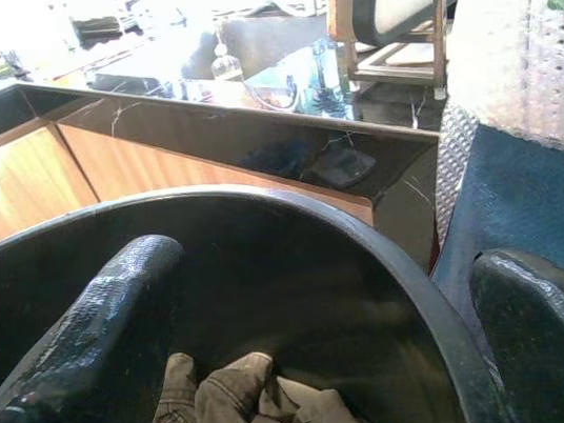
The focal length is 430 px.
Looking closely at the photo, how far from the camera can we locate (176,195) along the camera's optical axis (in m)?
0.208

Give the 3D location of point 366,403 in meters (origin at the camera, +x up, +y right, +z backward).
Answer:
(-0.112, 0.049, -0.245)

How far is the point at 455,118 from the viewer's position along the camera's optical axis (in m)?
0.324

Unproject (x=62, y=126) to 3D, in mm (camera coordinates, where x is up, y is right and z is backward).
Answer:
(229, -593, -1164)

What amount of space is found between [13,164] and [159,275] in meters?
1.317

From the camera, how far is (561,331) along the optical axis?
0.068m

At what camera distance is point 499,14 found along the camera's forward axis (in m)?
0.205

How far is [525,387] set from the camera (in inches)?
3.08

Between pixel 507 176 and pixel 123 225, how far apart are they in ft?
0.764

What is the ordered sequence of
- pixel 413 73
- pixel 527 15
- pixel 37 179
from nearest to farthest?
pixel 527 15 < pixel 413 73 < pixel 37 179

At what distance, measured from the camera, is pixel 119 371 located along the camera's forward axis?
6.5 cm

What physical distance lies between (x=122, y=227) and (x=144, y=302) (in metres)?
0.160

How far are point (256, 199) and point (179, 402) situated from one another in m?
0.186

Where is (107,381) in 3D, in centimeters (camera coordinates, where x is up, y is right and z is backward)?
(-2.5, -2.5, -6.2)

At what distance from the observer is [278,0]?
1071mm

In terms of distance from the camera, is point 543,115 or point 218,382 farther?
point 218,382

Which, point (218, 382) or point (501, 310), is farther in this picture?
point (218, 382)

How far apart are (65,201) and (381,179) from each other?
114.6cm

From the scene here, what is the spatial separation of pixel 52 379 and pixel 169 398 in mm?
270

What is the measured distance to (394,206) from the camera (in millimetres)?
460

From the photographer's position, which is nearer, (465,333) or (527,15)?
(465,333)

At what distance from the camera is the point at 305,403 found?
0.282m

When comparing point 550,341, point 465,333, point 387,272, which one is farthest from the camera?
point 387,272
